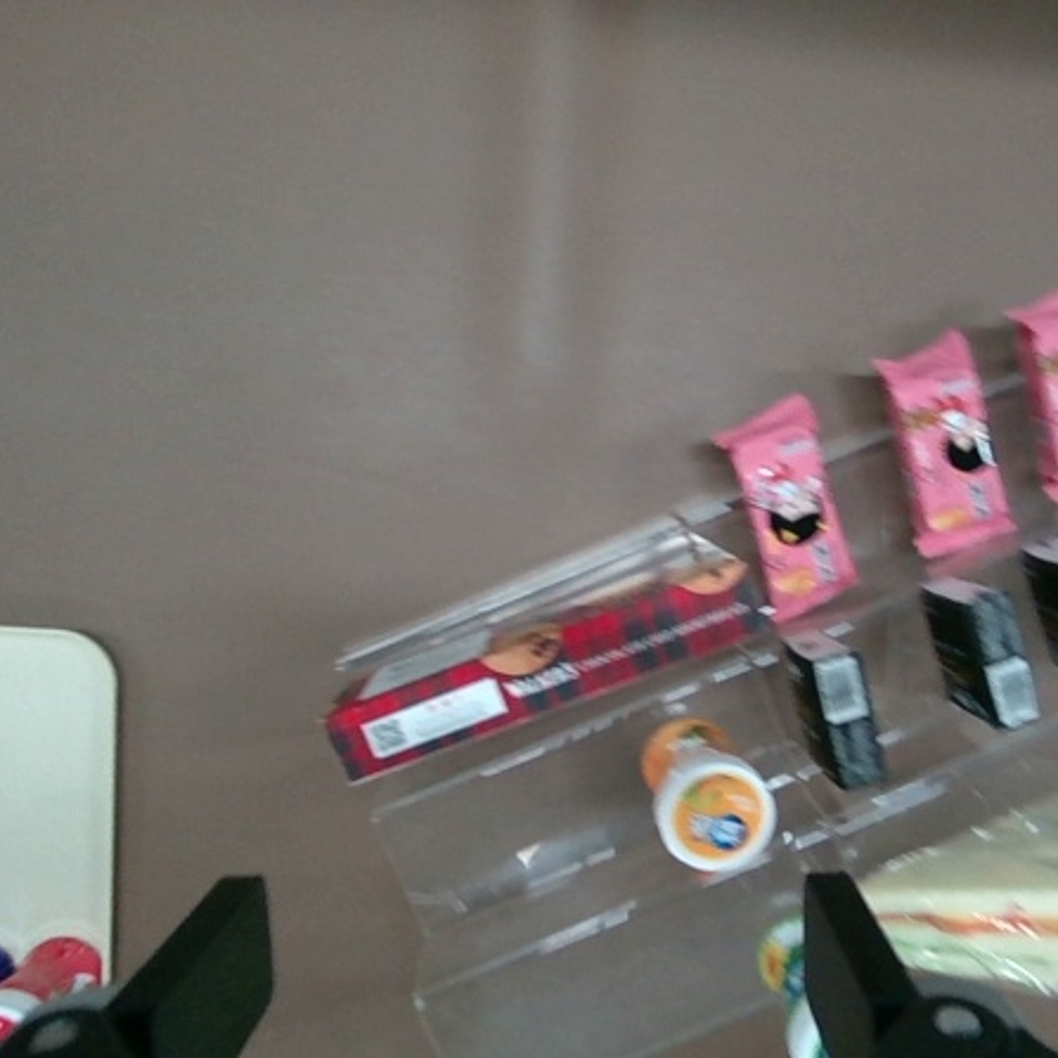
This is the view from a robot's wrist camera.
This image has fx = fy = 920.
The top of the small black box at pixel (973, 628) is 14.7 cm above the tabletop.
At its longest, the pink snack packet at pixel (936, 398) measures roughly 12.0 cm.
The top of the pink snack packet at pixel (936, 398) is 6.9 cm above the tabletop.
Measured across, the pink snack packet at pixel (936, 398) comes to 5.3 cm.
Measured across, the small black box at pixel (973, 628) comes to 4.8 cm.
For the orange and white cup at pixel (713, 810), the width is 5.2 cm.
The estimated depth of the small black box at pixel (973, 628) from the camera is 46.5 cm.
